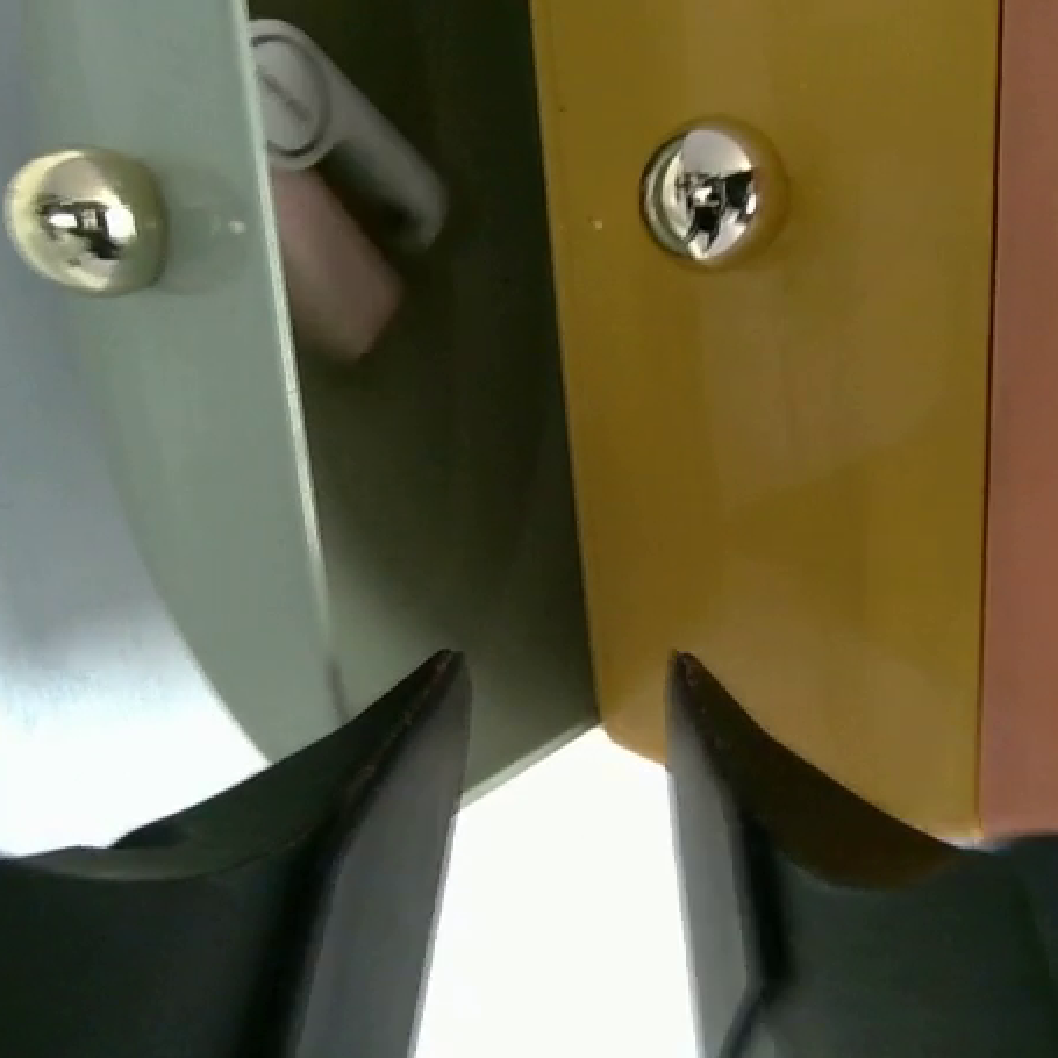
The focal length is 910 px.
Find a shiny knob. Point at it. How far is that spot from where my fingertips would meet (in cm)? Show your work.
Where the fingertips would meet: pixel (564, 673), depth ≈ 14.9 cm
Shiny knob: pixel (82, 210), depth ≈ 13.6 cm
Forward = object depth − fingertip depth = 13.6 − 14.9 = -1.3 cm
Right of the fingertips ≈ -7.2 cm
Down from the fingertips ≈ -7.1 cm
Distance = √(forward² + right² + down²) = √((-1.3)² + (-7.2)² + (-7.1)²) = 10.2 cm
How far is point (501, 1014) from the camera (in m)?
0.332
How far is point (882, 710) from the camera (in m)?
0.152
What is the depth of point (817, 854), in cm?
7.1
